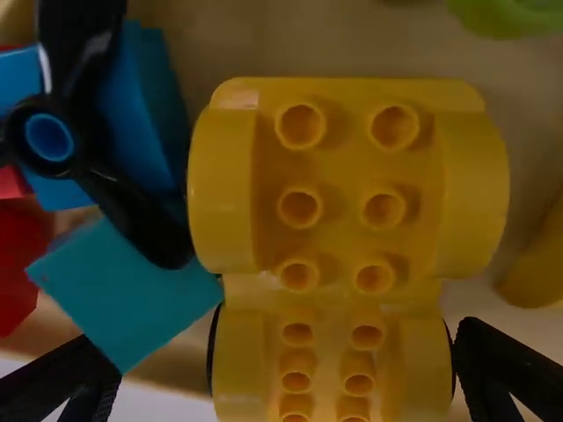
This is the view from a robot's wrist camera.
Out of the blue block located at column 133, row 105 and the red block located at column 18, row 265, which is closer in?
The blue block is closer.
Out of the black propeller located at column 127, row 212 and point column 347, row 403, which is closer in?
The black propeller located at column 127, row 212 is closer.
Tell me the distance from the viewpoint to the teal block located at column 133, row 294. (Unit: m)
0.076 m from the camera.
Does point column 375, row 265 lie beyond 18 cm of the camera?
No.
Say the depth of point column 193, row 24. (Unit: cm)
I'd estimate 7.7 cm.
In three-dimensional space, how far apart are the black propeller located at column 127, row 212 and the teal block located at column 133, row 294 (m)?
Best guess: 0.020 m.
